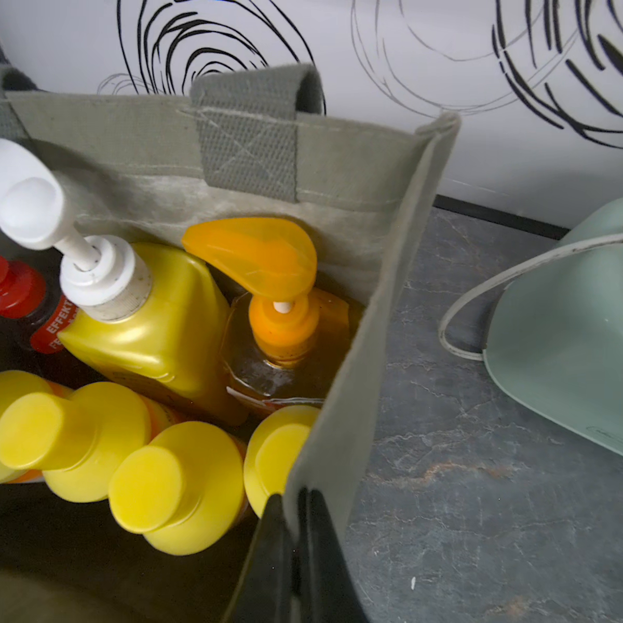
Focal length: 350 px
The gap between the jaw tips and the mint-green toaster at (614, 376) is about 0.266 metres.
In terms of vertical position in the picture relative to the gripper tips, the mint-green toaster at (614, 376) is further up.
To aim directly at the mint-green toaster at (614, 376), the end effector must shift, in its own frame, down.
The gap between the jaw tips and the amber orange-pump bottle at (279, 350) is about 0.081 metres.
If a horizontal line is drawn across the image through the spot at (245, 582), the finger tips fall above it.
